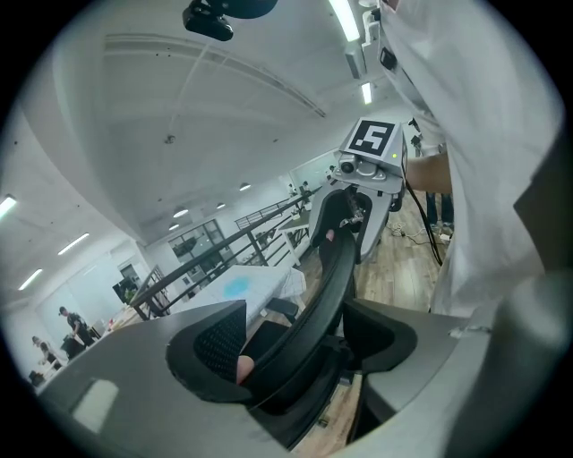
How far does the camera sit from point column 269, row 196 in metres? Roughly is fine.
6.2

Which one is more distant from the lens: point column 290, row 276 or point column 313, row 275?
point column 313, row 275

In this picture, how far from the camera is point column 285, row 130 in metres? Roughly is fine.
3.8

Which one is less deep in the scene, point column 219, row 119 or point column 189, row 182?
point column 219, row 119

